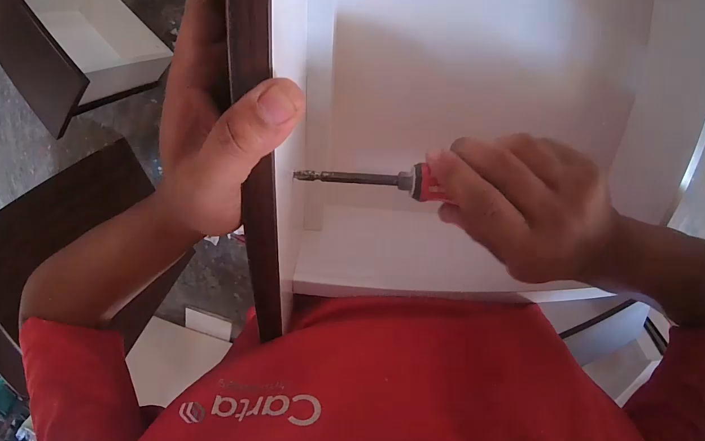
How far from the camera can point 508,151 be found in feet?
0.598

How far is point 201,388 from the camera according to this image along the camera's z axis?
0.675ft

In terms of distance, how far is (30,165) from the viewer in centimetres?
87.0

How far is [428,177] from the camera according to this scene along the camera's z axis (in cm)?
20.4

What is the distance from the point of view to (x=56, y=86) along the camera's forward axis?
1.192 feet

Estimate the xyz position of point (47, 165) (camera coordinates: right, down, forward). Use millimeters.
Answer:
(-1075, -155, 870)

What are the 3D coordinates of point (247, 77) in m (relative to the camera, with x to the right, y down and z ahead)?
(-0.041, -0.056, 0.124)

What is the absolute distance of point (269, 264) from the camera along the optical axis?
7.62 inches

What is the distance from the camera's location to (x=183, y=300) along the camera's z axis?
3.535 feet

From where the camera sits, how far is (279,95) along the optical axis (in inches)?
4.80

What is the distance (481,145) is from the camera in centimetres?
19.4
